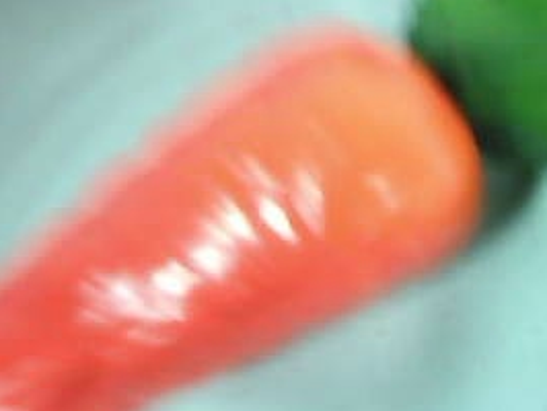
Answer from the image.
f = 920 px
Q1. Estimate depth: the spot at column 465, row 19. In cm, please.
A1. approx. 15 cm

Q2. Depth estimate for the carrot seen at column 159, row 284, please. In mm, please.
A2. approx. 141 mm

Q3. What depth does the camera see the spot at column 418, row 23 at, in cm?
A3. approx. 16 cm

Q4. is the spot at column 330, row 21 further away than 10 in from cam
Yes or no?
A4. no

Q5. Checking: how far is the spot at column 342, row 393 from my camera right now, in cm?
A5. approx. 16 cm

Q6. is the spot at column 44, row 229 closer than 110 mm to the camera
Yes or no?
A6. no

